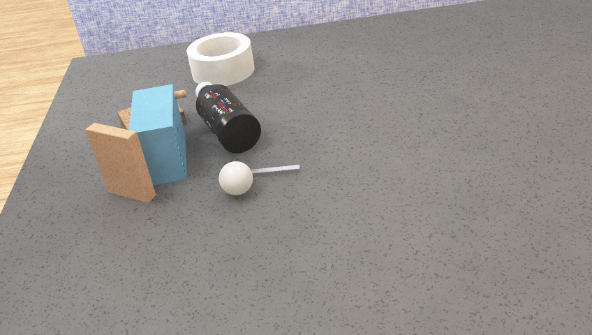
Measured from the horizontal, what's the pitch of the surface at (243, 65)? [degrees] 90
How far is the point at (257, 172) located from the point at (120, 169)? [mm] 174
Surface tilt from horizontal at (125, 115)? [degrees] 1
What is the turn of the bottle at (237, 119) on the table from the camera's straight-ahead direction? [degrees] 22
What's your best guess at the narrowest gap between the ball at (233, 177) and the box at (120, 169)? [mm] 88
